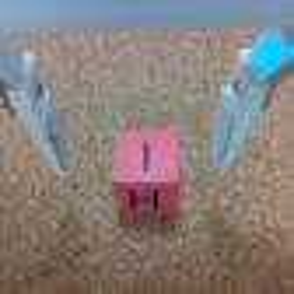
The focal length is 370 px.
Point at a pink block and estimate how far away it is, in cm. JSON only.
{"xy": [145, 176], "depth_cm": 19.2}
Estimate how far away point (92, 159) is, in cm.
24.3
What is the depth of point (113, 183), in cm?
19.2
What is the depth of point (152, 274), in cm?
19.8
